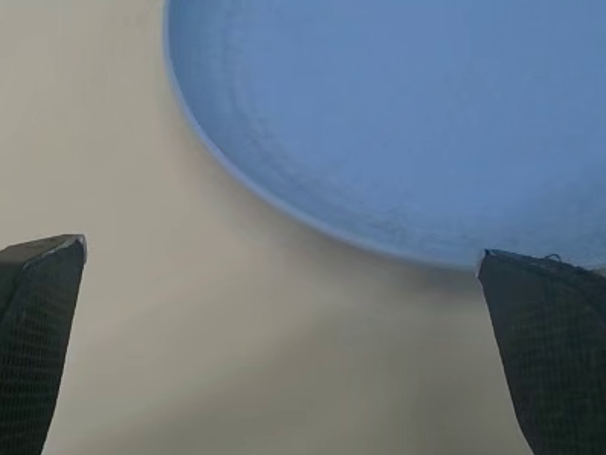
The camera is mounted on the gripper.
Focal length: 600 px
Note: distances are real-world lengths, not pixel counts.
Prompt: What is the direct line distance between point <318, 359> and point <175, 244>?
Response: approx. 5.6cm

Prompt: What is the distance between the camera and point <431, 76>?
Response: approx. 18.8cm

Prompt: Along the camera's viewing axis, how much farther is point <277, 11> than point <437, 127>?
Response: approx. 2.9cm

